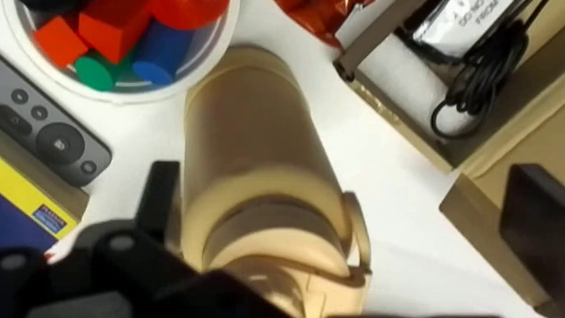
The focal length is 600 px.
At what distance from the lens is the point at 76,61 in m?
0.394

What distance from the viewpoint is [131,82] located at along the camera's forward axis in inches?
16.47

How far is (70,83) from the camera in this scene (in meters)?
0.403

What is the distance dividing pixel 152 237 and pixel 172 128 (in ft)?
1.240

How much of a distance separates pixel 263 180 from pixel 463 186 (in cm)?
24.7

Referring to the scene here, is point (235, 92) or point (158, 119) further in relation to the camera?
point (158, 119)

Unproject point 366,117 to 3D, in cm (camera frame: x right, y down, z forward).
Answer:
(6.9, -3.5, 50.7)

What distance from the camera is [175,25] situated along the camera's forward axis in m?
0.392

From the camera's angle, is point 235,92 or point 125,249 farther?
point 235,92

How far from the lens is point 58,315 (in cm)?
11.0

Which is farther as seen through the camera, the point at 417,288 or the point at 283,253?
the point at 417,288

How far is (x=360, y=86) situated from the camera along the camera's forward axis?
452mm

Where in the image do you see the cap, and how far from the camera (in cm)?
[272, 280], 25.9 cm

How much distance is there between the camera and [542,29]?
19.18 inches

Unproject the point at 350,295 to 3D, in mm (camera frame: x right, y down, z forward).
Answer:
(29, 60, 277)

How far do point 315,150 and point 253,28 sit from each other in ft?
0.521

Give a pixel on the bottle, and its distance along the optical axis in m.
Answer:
(247, 131), 0.336 m

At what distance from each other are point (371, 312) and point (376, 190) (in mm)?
141

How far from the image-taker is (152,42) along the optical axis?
398mm
